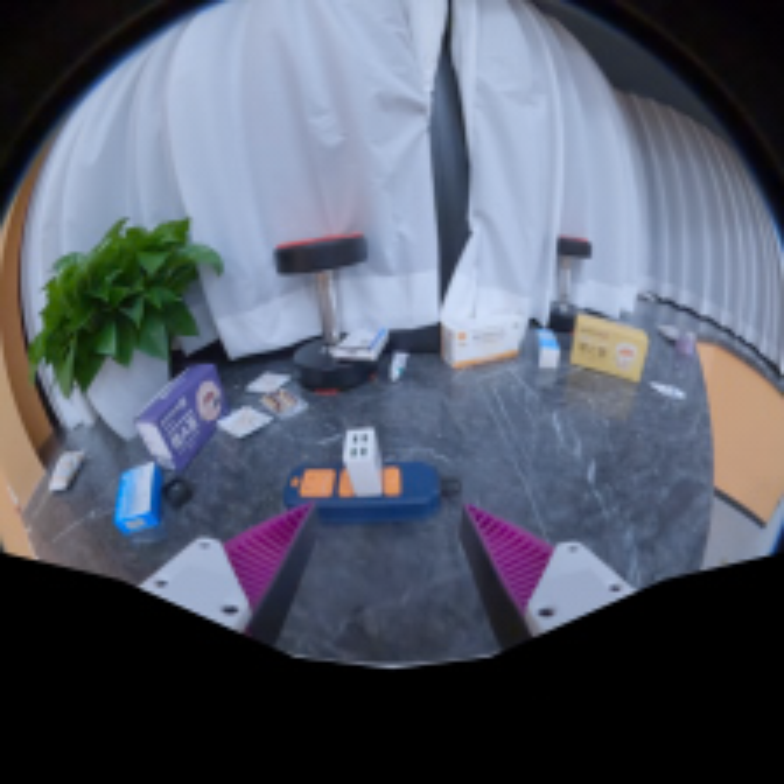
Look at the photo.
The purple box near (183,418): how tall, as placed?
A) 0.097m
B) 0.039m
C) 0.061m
A)
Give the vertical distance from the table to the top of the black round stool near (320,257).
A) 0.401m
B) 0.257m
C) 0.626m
B)
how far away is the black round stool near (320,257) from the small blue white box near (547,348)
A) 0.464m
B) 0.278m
A)
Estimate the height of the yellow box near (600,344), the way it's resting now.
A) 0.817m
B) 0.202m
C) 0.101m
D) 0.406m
C)
